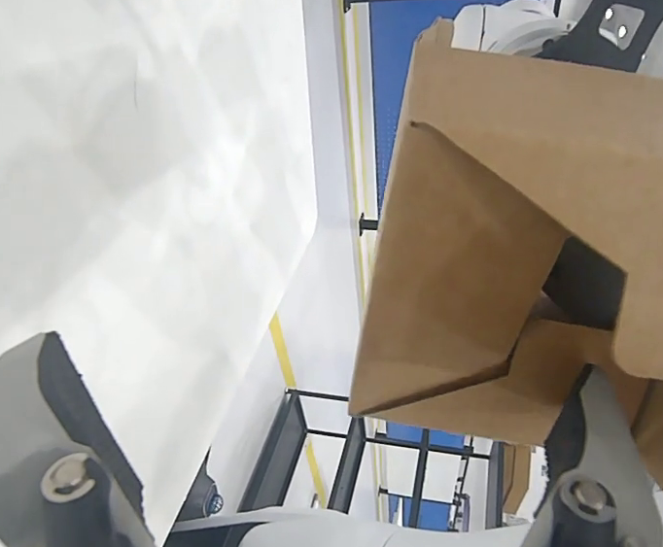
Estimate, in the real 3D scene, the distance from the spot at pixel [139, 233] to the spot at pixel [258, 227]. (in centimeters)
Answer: 20.6 centimeters.
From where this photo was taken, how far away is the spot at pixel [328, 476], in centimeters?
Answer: 302.2 centimeters.
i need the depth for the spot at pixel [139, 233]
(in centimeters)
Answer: 31.5 centimeters.
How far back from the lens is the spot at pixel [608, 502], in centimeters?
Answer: 7.6 centimeters.
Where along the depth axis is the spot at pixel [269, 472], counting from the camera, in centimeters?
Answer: 202.6 centimeters.
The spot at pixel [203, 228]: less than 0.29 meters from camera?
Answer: No.
